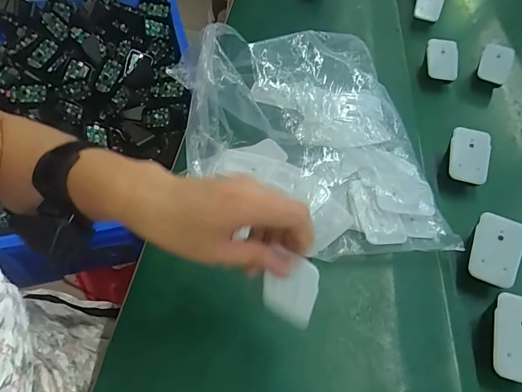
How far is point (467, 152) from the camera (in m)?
0.435
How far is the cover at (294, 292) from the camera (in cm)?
28.2
